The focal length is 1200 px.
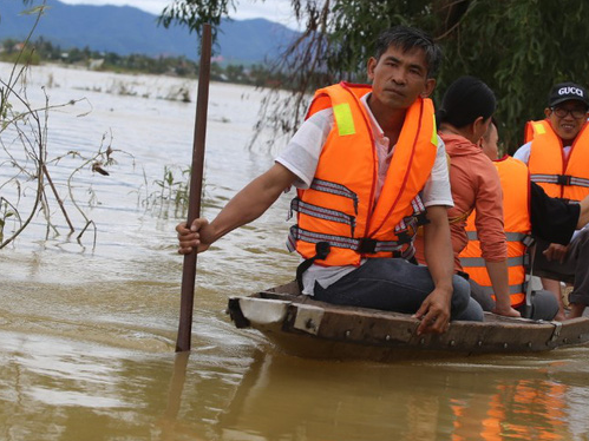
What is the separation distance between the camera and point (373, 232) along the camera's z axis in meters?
5.22

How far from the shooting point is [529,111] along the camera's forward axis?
11.2 meters

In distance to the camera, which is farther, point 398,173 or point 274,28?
point 274,28

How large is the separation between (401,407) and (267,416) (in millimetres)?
622

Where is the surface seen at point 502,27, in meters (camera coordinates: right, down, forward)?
(1.88, -1.75, 10.80)

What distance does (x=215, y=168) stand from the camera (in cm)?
1861

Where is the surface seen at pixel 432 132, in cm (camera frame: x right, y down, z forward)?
(59, -38, 515)

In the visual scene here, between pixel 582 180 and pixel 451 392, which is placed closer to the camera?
pixel 451 392

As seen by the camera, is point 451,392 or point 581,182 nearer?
point 451,392

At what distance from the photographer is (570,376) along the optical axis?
18.8 feet

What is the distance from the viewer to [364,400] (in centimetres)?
475

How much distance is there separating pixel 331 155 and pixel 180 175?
10.9 meters

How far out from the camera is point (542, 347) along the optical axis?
612cm

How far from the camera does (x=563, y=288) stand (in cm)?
872

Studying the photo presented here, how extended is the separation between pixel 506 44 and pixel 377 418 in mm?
7175

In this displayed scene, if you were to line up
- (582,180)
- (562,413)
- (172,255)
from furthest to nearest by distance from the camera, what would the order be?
(172,255) → (582,180) → (562,413)

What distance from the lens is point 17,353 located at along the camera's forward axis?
5.04m

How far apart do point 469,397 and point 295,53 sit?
7.67m

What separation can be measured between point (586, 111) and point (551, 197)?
2.00 feet

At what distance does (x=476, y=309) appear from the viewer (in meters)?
5.68

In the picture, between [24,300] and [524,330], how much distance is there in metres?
2.56

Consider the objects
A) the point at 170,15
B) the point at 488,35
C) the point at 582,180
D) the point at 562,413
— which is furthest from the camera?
the point at 170,15

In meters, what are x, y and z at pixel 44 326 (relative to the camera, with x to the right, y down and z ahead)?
(-1.16, 0.49, 5.69)
